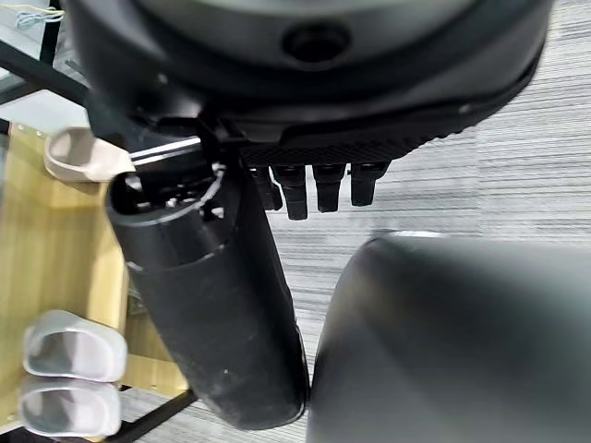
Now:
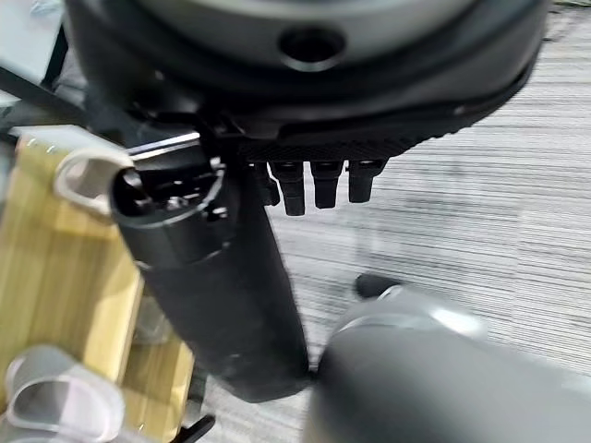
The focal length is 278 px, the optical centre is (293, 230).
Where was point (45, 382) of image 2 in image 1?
[55, 333]
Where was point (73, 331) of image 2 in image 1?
[77, 292]
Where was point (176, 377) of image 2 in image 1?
hidden
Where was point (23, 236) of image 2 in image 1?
[24, 214]
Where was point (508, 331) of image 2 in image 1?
hidden
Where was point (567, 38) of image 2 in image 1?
out of view
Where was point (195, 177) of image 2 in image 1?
on the gripper
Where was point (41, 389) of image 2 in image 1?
[51, 341]
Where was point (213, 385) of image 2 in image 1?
hidden
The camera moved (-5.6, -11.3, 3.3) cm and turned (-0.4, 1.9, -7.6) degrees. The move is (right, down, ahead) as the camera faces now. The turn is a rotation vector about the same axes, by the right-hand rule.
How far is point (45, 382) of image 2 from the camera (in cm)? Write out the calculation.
In image 1: (55, 333)
Lens distortion: small
Without the rotation = (55, 333) rotated by (0.4, -1.9, 7.6) degrees = (27, 300)
Parallax in y = 300 - 382 = -82 px
Pixels from centre = 300 - 230 = 70 px
Depth = (focal length * move down - pixels from centre * move ahead) / parallax = (278 * (-11.3) - 70 * 3.3) / (-82) = (-3141.4 - 231) / (-82) = -3372.4 / (-82) = 41.1 cm
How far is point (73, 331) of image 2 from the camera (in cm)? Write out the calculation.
In image 1: (77, 292)
Lens distortion: small
Without the rotation = (77, 292) rotated by (0.4, -1.9, 7.6) degrees = (56, 261)
Parallax in y = 261 - 331 = -70 px
Pixels from centre = 261 - 230 = 31 px
Depth = (focal length * move down - pixels from centre * move ahead) / parallax = (278 * (-11.3) - 31 * 3.3) / (-70) = (-3141.4 - 102.3) / (-70) = -3243.7 / (-70) = 46.3 cm
